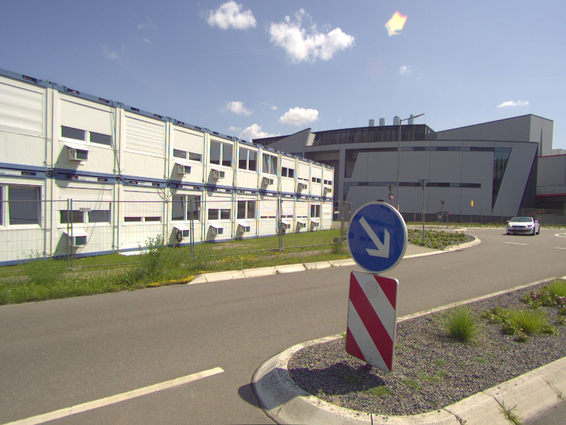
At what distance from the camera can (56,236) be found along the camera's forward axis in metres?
11.4

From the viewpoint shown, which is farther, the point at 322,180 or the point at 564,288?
the point at 322,180

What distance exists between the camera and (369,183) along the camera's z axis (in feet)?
216

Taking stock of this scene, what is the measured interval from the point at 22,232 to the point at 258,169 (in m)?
13.3

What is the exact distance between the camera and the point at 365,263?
313cm

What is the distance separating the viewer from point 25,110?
10.5 metres

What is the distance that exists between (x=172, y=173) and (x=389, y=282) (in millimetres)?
11357

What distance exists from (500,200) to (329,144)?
1240 inches

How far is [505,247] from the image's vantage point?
15.4 m

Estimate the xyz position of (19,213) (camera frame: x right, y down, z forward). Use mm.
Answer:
(-12048, 32, 15426)

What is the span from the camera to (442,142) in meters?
62.6

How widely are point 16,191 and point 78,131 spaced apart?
435cm

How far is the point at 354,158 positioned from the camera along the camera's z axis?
66920 millimetres

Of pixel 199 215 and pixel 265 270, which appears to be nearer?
pixel 265 270

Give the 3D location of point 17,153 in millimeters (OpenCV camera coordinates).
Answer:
(-8072, -1716, 10302)

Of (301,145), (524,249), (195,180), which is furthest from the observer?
(301,145)

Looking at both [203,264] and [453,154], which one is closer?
[203,264]

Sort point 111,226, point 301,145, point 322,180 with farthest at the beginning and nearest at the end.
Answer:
point 301,145
point 322,180
point 111,226

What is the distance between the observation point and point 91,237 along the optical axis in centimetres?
1244

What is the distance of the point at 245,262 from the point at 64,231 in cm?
514

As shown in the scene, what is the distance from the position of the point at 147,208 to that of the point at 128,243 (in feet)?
5.39

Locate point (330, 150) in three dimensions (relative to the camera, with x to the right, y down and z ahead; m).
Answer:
(9.76, -12.38, 73.49)

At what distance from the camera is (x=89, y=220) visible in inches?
487
